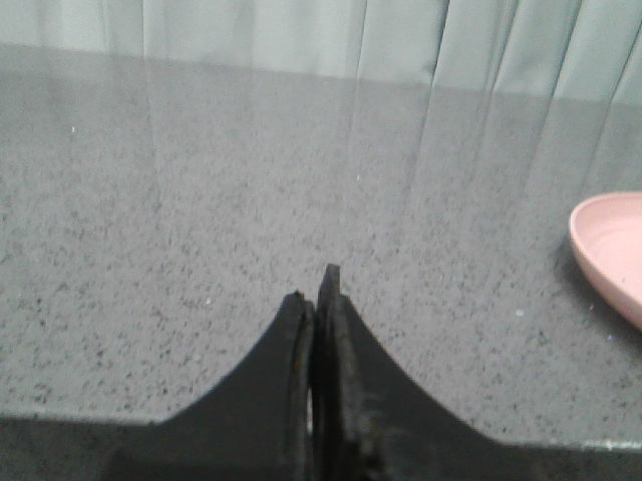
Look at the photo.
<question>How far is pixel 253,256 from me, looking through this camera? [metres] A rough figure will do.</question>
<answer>0.28</answer>
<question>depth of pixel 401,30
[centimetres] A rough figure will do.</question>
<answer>73</answer>
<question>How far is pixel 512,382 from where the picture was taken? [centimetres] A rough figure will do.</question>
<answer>21</answer>
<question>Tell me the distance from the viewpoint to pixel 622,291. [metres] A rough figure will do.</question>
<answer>0.24</answer>
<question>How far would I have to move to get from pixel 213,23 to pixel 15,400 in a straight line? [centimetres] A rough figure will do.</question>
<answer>64</answer>
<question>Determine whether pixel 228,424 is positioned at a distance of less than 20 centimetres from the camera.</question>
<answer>yes</answer>
